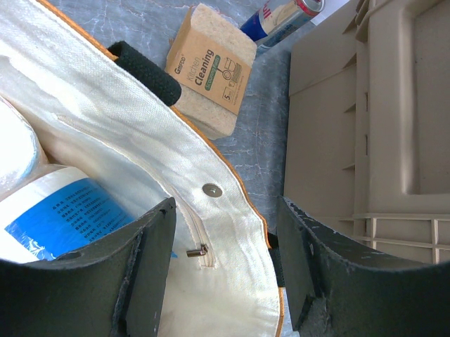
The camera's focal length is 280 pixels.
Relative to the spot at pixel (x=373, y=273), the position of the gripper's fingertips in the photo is higher.
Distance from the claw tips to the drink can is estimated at 31.0 centimetres.
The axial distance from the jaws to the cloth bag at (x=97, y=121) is 3.2 centimetres.
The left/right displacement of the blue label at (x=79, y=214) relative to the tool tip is 9.8 centimetres to the left.
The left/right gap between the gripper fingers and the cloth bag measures 6.8 centimetres to the left.
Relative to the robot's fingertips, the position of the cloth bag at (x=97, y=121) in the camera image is higher.
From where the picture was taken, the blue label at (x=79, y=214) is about 18.2 centimetres away.
